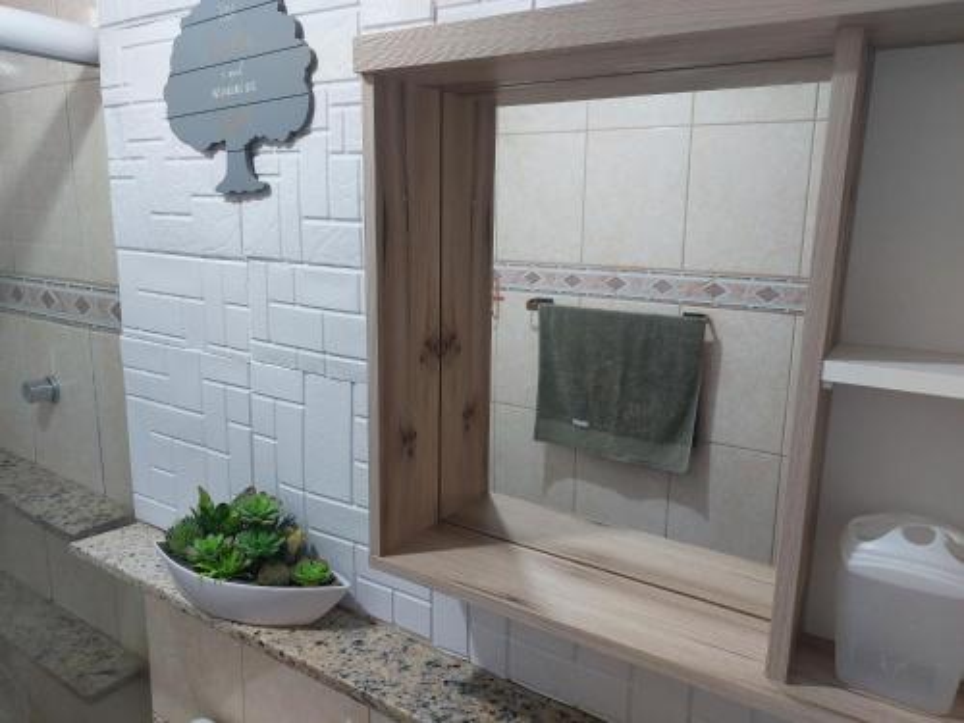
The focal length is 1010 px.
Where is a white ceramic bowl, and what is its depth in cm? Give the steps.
Pixel: (255, 598)
Edges: (178, 587), (334, 606)
Size in the image = √((334 - 178)² + (606 - 587)²) = 157 px
Physical size ≈ 21.9 cm
Depth = focal length · physical size / size in the image = 1010 · 21.9 / 157 = 140.9 cm
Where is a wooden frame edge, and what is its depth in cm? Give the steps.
Pixel: (820, 340)
Edges: (779, 675), (855, 27)
Size in the image = √((855 - 779)² + (675 - 27)²) = 652 px
Physical size ≈ 60.1 cm
Depth = focal length · physical size / size in the image = 1010 · 60.1 / 652 = 93.1 cm
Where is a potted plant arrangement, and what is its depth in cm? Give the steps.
Pixel: (249, 562)
Edges: (170, 529), (338, 600)
Size in the image = √((338 - 170)² + (600 - 529)²) = 182 px
Physical size ≈ 25.7 cm
Depth = focal length · physical size / size in the image = 1010 · 25.7 / 182 = 142.6 cm
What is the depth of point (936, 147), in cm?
98.4
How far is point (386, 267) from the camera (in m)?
1.191
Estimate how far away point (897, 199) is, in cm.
100.5
